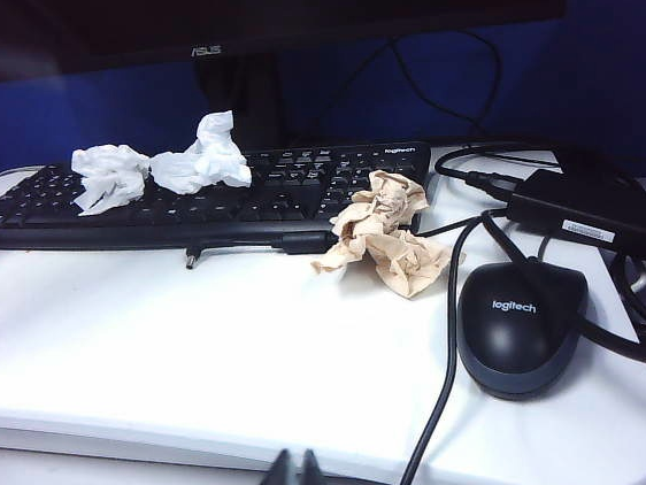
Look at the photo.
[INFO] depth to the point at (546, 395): 233 mm.
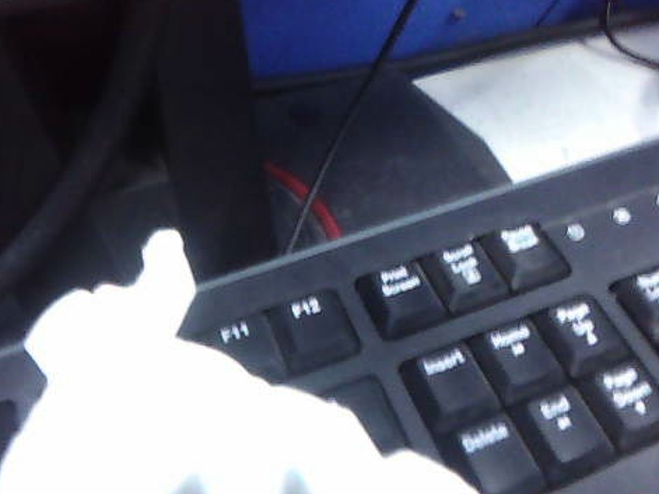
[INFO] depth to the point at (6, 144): 133 mm.
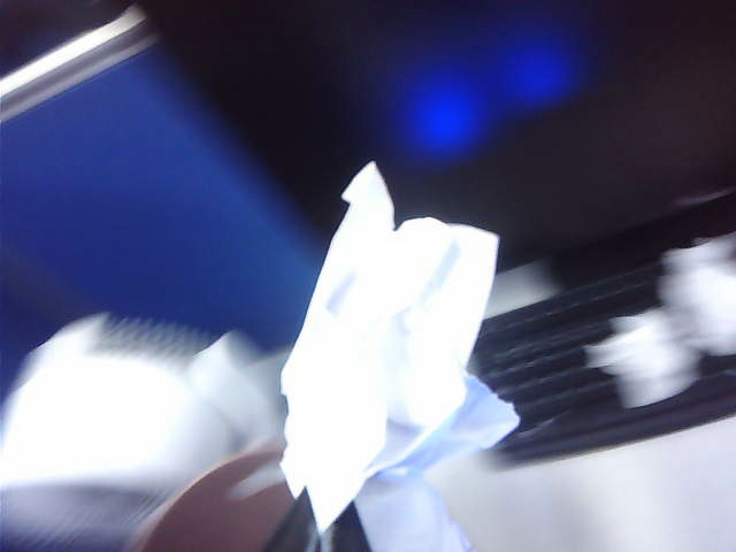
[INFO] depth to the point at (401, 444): 123 mm.
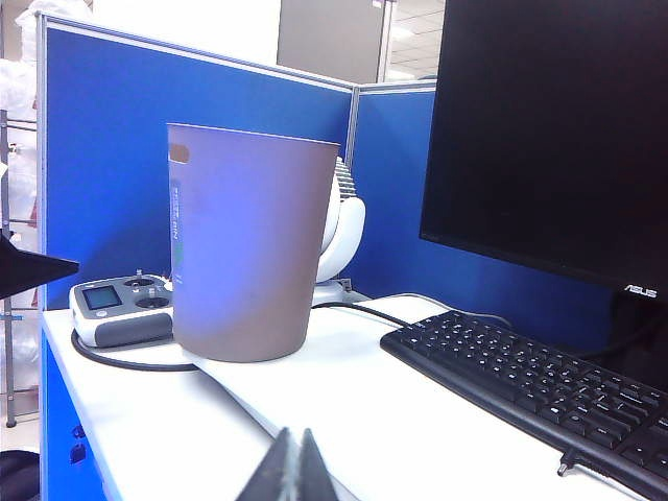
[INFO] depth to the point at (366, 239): 1030 mm.
